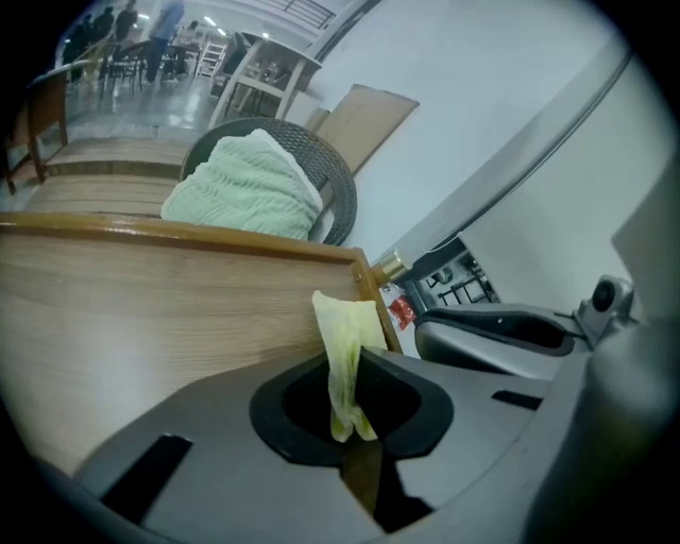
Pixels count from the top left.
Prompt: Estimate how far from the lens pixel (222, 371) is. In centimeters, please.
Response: About 6.4 cm.

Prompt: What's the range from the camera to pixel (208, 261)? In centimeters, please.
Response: That's 8.5 cm.

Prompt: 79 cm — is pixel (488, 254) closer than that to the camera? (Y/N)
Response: Y

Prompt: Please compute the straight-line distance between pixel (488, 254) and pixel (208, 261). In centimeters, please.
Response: Approximately 63.7 cm.

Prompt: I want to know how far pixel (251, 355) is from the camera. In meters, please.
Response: Approximately 0.077 m.

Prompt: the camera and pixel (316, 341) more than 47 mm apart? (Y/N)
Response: Y

